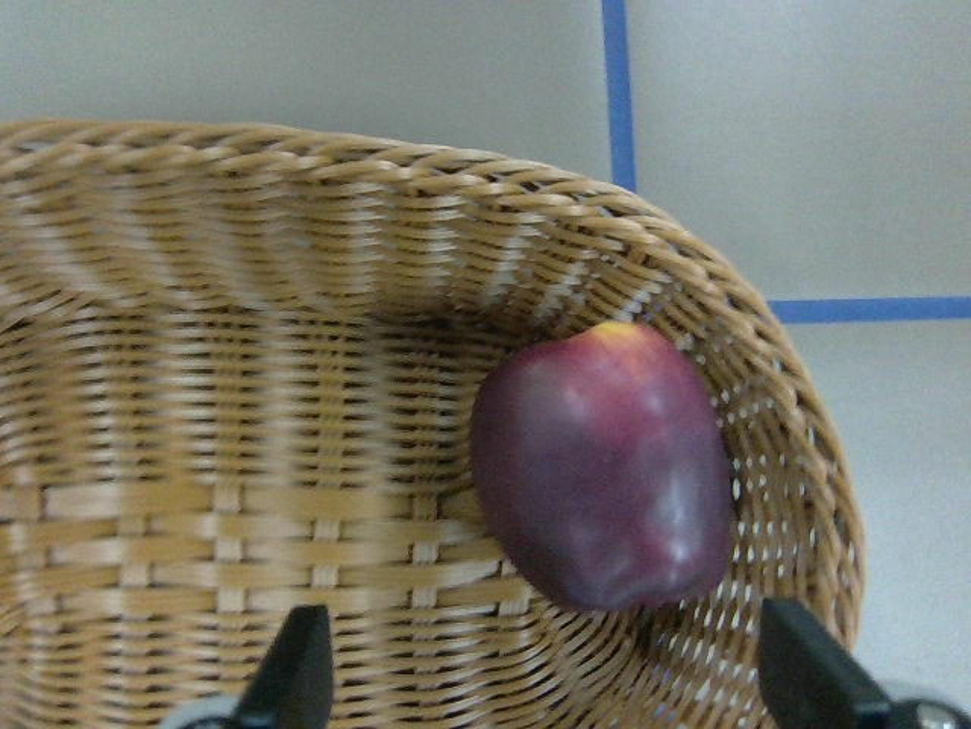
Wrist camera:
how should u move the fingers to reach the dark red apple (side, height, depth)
1.9 centimeters to the right / 2.7 centimeters up / 4.0 centimeters forward
